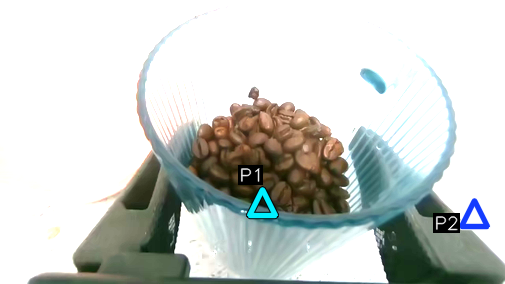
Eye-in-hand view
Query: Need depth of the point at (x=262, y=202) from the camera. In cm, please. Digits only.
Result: 10.5
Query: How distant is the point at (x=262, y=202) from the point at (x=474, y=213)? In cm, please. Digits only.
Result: 44.8
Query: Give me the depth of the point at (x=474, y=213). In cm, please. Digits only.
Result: 38.9
